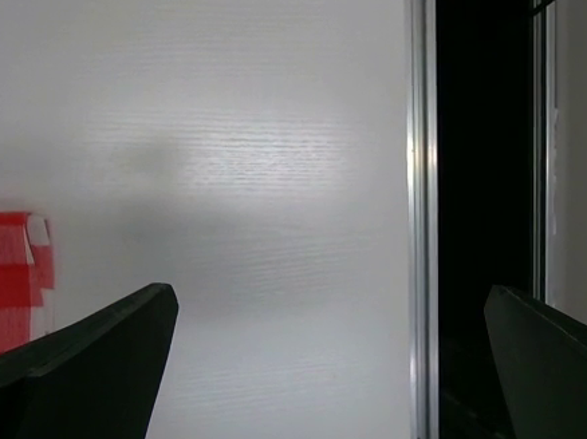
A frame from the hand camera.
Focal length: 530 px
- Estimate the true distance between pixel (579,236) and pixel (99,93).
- 43.9 cm
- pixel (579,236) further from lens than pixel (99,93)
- yes
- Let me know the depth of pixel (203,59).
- 38.8 cm
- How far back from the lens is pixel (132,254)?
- 39.3 cm
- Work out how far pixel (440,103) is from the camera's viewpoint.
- 45.0 cm
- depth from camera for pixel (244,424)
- 42.9 cm
